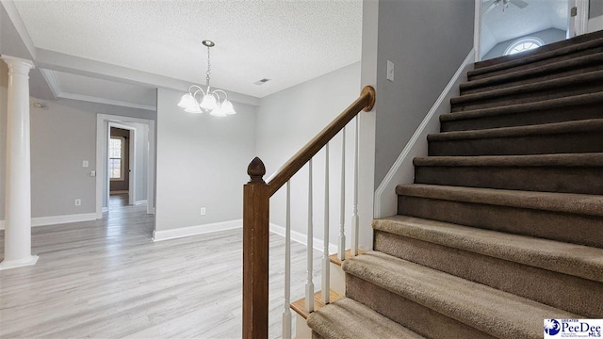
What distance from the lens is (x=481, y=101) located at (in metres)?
2.04

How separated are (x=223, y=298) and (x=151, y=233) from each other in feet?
8.64

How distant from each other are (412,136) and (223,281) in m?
2.23

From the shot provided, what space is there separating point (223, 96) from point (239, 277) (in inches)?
123

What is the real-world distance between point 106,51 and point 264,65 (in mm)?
1777

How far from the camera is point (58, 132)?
4.61 meters

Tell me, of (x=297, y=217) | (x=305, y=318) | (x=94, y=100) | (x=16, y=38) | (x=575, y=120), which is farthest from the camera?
(x=94, y=100)

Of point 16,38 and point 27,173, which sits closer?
point 16,38

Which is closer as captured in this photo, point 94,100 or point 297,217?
point 297,217

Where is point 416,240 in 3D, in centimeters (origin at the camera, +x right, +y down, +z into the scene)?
(60, 37, 130)

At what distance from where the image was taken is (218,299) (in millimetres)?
2186

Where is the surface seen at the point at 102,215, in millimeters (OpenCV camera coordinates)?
(-4192, 961, 5238)

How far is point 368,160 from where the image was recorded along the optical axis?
1.53 metres

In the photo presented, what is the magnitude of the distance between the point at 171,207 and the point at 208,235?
0.73 metres

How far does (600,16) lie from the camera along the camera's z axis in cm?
229

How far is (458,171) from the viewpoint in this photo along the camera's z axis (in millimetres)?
1597

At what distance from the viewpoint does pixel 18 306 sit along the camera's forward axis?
2016 millimetres

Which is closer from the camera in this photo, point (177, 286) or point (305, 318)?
point (305, 318)

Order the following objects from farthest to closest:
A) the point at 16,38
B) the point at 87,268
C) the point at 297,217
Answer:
the point at 297,217
the point at 87,268
the point at 16,38

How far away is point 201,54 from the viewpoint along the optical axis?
2.91 meters

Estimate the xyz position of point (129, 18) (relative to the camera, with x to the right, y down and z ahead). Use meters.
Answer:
(-1.51, -1.33, 2.19)

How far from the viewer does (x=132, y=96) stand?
4.72 m

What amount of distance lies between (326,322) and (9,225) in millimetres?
3672
